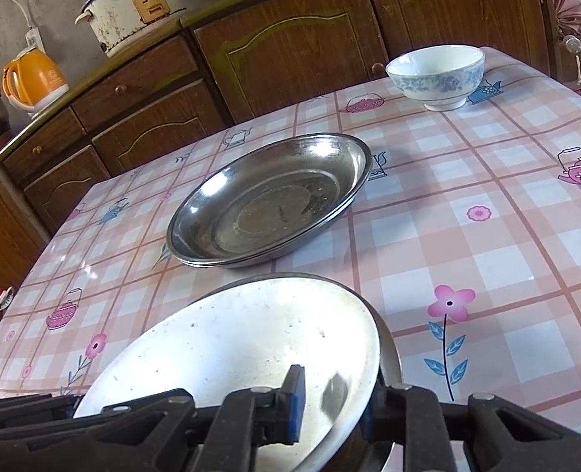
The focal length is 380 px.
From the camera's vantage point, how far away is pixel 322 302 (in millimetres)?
159

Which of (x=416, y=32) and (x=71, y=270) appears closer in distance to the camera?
(x=71, y=270)

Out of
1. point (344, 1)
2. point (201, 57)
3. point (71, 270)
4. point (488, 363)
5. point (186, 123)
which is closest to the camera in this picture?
point (488, 363)

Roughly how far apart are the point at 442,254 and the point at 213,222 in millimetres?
241

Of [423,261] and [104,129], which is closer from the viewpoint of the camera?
[423,261]

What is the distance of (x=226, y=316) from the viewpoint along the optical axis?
0.609 ft

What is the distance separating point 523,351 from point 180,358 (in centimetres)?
18.6

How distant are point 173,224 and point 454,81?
347 mm

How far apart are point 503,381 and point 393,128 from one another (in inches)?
13.67

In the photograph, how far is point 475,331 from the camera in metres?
0.192

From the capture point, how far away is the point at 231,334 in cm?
18.4

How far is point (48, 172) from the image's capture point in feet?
3.138

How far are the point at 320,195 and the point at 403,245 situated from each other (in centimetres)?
11.7

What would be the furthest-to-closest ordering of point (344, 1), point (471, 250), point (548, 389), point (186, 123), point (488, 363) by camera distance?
point (186, 123) → point (344, 1) → point (471, 250) → point (488, 363) → point (548, 389)

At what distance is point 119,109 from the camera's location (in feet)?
2.761

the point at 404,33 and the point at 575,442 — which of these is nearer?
the point at 575,442

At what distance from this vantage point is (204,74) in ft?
2.579

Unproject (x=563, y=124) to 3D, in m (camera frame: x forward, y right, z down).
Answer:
(0.309, 0.282, -0.130)

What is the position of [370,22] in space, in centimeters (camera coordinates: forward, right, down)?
(66.5, 15.0, -44.0)

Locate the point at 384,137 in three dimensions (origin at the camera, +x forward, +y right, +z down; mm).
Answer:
(424, 108, -118)

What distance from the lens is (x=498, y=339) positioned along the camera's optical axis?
0.181m

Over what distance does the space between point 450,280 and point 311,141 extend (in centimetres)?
24.7

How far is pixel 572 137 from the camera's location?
0.289 metres
